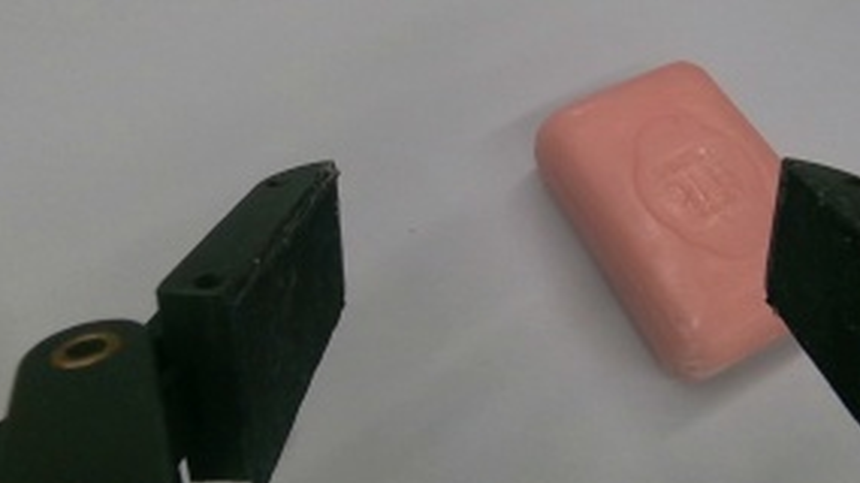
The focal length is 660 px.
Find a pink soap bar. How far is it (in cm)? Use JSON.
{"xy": [656, 158], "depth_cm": 16.9}
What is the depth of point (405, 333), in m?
0.17
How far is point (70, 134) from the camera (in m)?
0.20
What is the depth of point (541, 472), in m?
0.16
